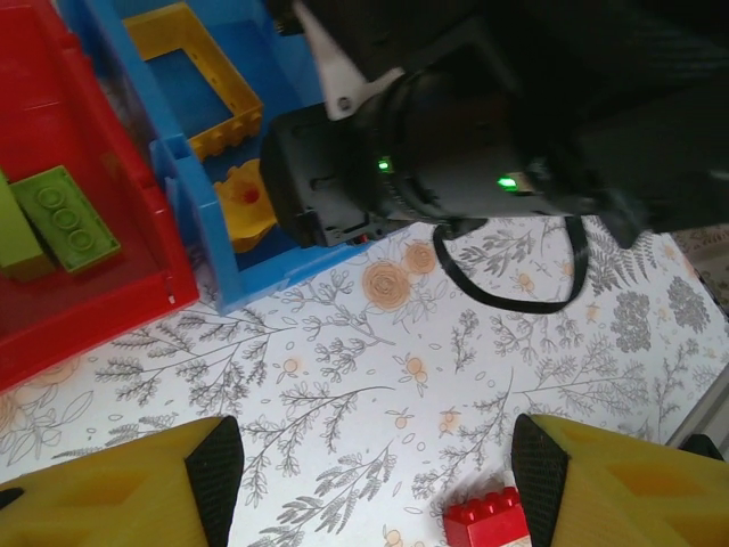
If the image were rotated 180 degrees, which side would the blue container @ 171,148 be on, right or left? right
To slide the red lego @ 490,519 toward the green lego @ 66,217, which way do I push it, left or right, from the camera's view? left
When the red lego @ 490,519 is pulled away from the green lego @ 66,217, which side of the red lego @ 490,519 goes last, left or right? left
